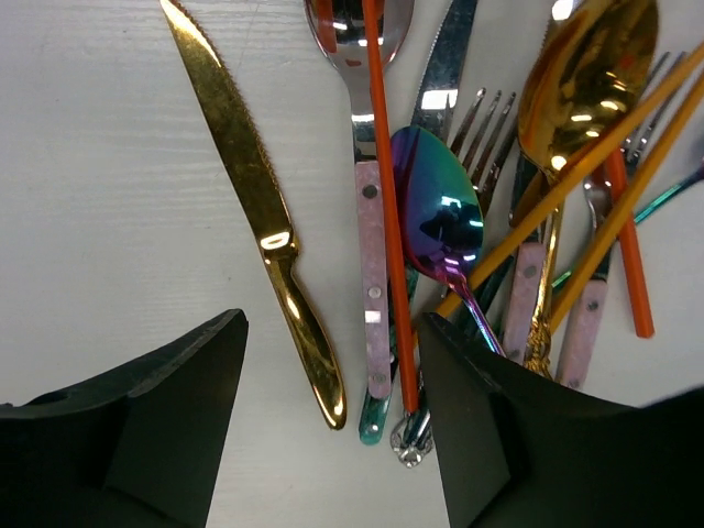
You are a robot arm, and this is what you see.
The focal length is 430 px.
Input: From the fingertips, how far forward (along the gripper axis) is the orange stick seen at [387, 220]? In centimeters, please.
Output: 5.2 cm ahead.
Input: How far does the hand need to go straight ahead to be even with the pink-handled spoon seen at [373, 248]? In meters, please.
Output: 0.049 m in the pointing direction.
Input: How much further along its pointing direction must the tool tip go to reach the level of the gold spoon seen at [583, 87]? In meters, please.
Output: About 0.049 m, forward only.
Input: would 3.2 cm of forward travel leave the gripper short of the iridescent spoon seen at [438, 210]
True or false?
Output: True
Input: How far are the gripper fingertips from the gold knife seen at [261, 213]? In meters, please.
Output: Roughly 0.069 m.
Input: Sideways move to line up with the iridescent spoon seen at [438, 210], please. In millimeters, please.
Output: Close to 42 mm to the right.
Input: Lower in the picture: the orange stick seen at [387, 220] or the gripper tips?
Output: The gripper tips are lower in the picture.
